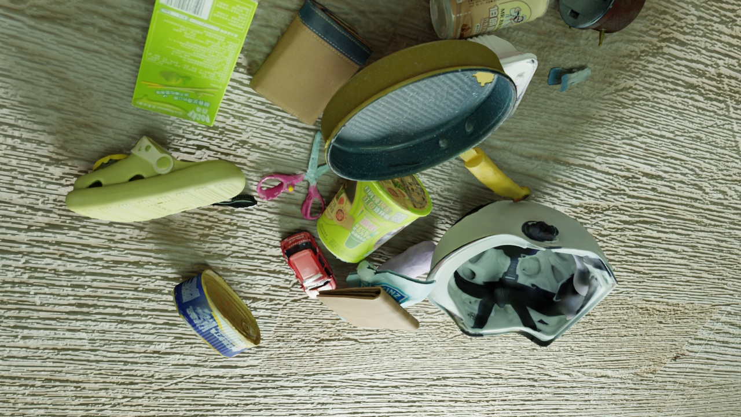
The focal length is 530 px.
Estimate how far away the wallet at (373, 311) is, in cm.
73.5
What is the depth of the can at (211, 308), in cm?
73.3
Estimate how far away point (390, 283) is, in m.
0.74
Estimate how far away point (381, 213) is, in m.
0.62
